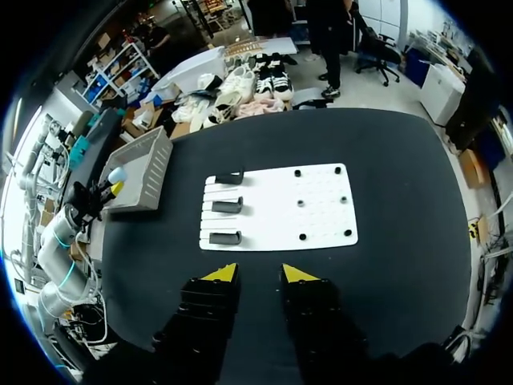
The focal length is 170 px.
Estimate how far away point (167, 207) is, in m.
0.384
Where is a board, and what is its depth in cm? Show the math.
Position in the image: (276, 205)
Endpoints: (272, 168), (279, 250)
Size in the image = √((279 − 272)² + (250 − 168)²) = 82 px
Actual size ≈ 15.9 cm
Distance from the camera = focal length × actual size ÷ size in the image = 170 × 15.9 ÷ 82 = 33.0 cm
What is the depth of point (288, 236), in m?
0.287
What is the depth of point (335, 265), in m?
0.257
